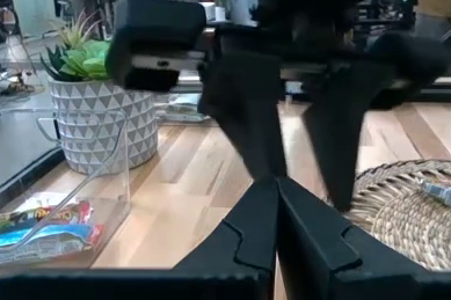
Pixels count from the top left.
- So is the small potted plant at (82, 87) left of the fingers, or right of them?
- I'd say left.
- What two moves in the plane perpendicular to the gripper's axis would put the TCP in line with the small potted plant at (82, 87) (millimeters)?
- Move the gripper 208 mm to the left and 49 mm down.
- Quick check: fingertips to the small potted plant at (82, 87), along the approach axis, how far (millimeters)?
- Roughly 345 mm ahead of the tips.
